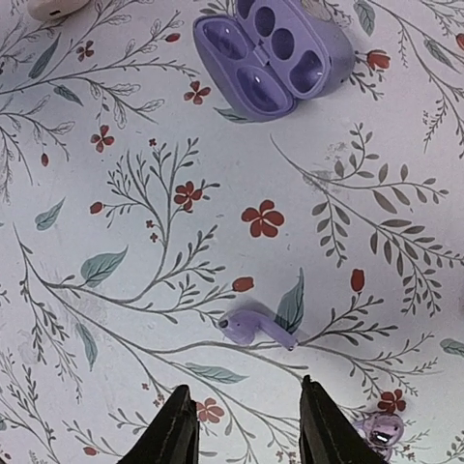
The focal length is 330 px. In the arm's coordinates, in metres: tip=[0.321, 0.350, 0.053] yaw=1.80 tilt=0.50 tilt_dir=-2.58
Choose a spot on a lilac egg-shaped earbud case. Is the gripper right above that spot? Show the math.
Lilac egg-shaped earbud case: at (278, 53)
Going straight down, the gripper lands at: (265, 351)
Gap right in the picture ≈ 0.012 m
Gap up in the picture ≈ 0.123 m
Picture right, in the arm's axes = (cos(yaw), sin(yaw)) = (cos(1.80), sin(1.80)) = (-0.227, 0.974)
Picture up, in the arm's axes = (-sin(yaw), cos(yaw)) = (-0.974, -0.227)
Move = gap right × picture right + gap up × picture up = 0.012 × (-0.227, 0.974) + 0.123 × (-0.974, -0.227) = (-0.123, -0.016) m
New position = tip + move = (0.321, 0.350) + (-0.123, -0.016) = (0.198, 0.334) m
Distance to move = √((-0.123)² + (-0.016)²) = 0.124 m
Lined up (within 0.02 m)? 0.124 ≥ 0.02, so no
